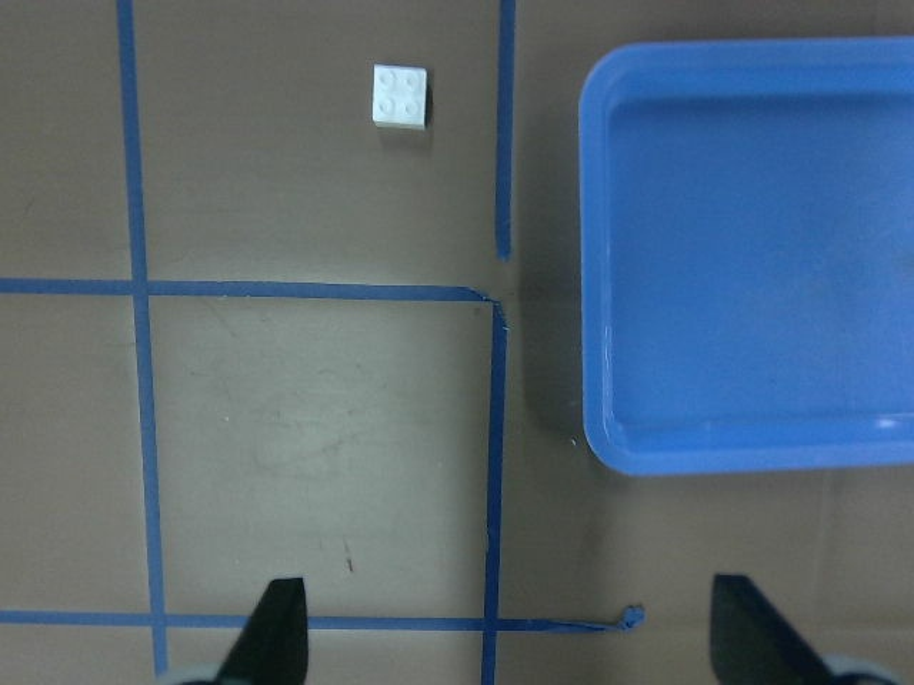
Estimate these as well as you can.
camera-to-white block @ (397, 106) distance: 16 inches
